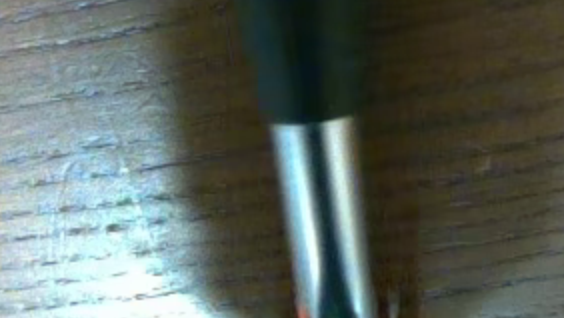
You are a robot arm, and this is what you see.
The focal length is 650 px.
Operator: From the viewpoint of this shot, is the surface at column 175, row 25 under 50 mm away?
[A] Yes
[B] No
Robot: [B] No
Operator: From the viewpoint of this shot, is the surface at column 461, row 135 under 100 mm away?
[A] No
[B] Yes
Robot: [B] Yes
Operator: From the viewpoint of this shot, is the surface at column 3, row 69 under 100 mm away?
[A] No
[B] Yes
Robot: [B] Yes
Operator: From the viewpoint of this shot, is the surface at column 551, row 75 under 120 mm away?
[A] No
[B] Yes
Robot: [B] Yes
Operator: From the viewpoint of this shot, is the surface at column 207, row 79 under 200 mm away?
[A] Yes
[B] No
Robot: [A] Yes
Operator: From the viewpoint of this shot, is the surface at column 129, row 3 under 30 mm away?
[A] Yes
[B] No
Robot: [B] No
